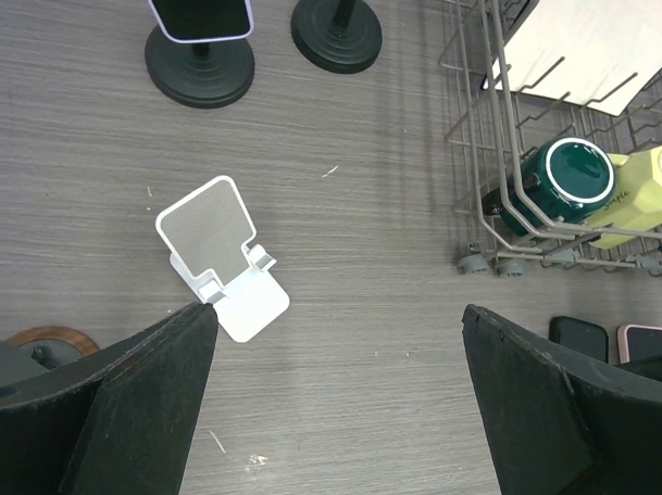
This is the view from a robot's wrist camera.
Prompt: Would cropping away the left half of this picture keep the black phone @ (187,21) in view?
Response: no

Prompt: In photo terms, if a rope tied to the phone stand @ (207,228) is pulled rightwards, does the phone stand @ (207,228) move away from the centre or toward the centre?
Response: toward the centre

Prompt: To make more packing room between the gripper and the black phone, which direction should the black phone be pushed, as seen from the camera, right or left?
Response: left

